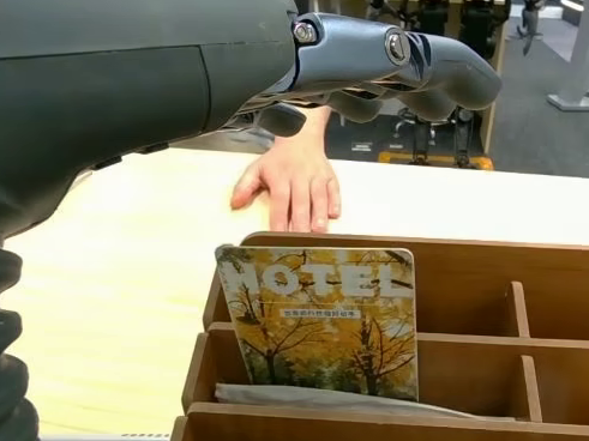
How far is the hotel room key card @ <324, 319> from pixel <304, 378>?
25 millimeters
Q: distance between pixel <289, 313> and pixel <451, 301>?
60 millimeters
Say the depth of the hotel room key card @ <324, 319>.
137 millimeters
